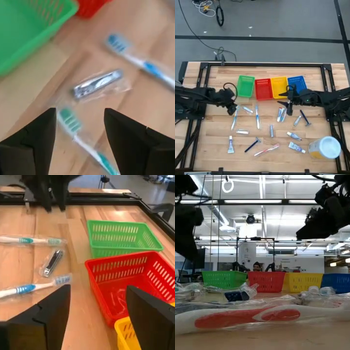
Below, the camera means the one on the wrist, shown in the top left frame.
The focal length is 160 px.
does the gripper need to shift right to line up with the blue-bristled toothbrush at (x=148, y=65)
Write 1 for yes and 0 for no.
1

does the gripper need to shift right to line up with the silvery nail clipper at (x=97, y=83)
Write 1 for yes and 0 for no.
1

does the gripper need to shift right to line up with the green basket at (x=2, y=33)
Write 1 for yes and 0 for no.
0

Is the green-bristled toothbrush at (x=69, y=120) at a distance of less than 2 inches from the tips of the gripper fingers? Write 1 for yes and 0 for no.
0

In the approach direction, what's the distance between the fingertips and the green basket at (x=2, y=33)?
10.5 centimeters

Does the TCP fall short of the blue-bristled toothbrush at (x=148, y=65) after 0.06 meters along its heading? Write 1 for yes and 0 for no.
1

